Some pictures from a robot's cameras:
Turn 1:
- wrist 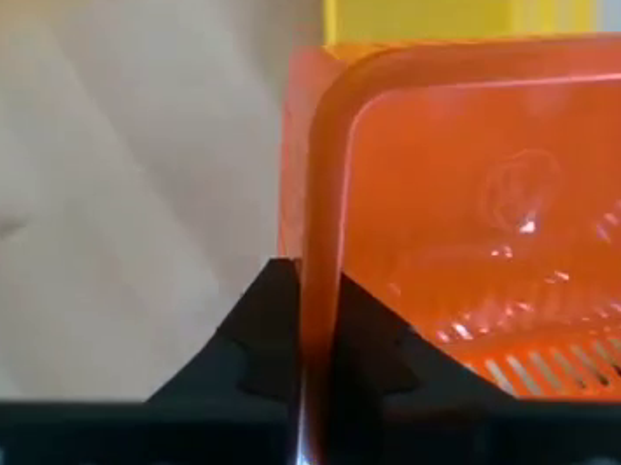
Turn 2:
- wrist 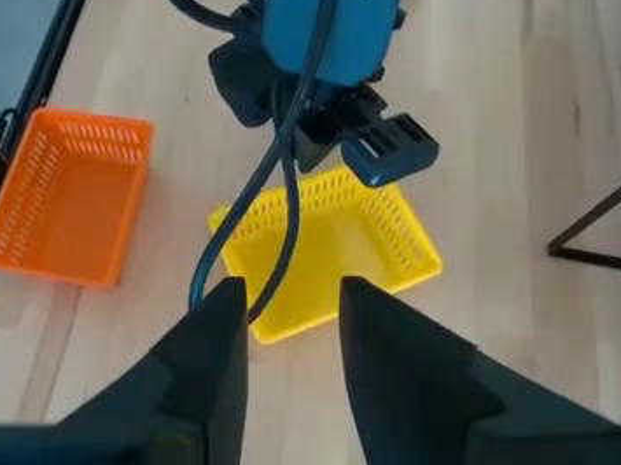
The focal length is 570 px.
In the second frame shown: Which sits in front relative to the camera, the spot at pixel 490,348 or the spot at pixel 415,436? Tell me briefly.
The spot at pixel 415,436, I think.

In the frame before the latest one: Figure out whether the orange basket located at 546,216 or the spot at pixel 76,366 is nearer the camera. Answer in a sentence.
The orange basket located at 546,216 is closest.

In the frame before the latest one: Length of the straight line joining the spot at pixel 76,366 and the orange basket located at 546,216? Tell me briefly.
0.280 m or so.

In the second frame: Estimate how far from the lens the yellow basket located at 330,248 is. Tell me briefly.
Depth: 0.505 m.

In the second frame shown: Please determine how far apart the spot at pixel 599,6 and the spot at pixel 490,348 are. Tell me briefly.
Close to 0.411 m.

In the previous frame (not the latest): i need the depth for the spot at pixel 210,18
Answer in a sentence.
Its depth is about 0.333 m.

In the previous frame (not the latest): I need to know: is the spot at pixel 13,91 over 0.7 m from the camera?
no

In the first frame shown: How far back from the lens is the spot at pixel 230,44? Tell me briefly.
Maybe 0.337 m.

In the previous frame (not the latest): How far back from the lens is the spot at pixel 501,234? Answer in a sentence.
The spot at pixel 501,234 sits about 0.161 m away.

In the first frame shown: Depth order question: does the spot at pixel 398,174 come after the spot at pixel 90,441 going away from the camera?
yes

